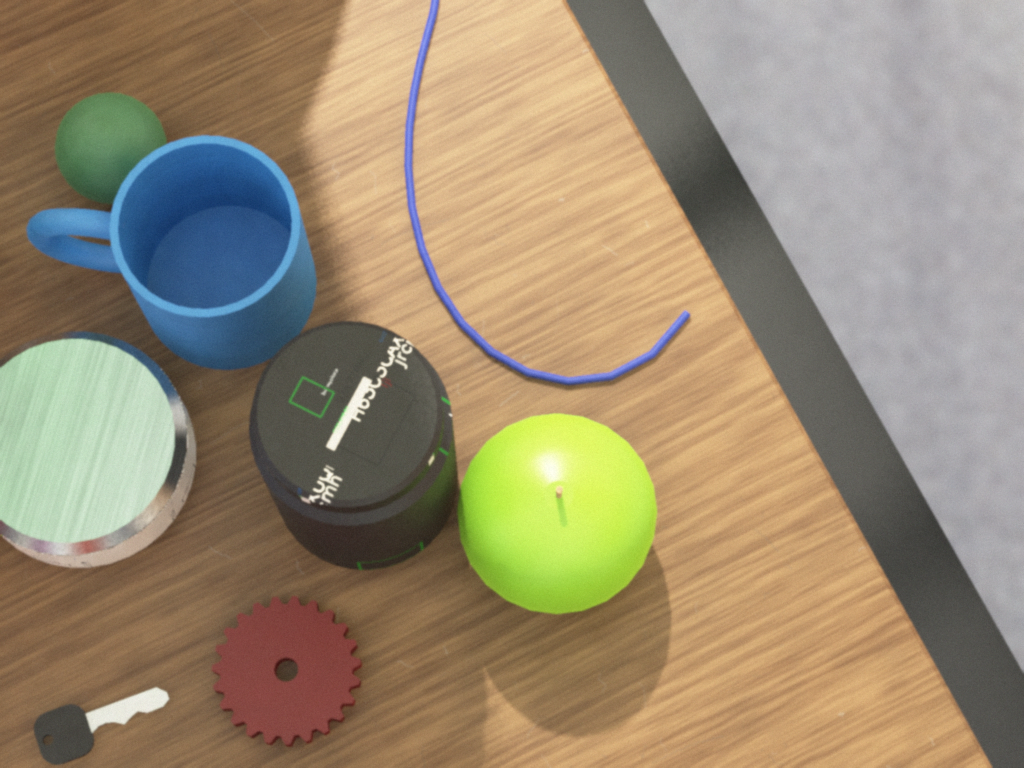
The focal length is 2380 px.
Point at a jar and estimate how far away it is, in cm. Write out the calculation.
Location: (355, 444)
Edge pixels: (268, 488), (449, 400)
Apparent span = √((449 − 268)² + (488 − 400)²) = 201 px
Real span ≈ 6.8 cm
Depth = focal length × real span ÷ apparent span = 2380 × 6.8 ÷ 201 = 80.5 cm
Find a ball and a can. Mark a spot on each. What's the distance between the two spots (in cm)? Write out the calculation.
Ball: at (105, 143), depth ≈ 89.7 cm
Can: at (89, 449), depth ≈ 87.6 cm
Offset in the image plane ≈ 11.5 cm
Depth offset = 89.7 − 87.6 = 2.1 cm
Straight-line distance = √(offset in the image plane² + depth offset²) = √(11.5² + 2.1²) = 11.7 cm
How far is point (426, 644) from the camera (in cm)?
89.4
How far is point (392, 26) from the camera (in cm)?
95.4
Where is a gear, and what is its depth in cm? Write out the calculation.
Location: (274, 647)
Edge pixels: (234, 724), (333, 624)
Apparent span = √((333 − 234)² + (724 − 624)²) = 141 px
Real span ≈ 5.2 cm
Depth = focal length × real span ÷ apparent span = 2380 × 5.2 ÷ 141 = 87.8 cm
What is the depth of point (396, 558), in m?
0.883
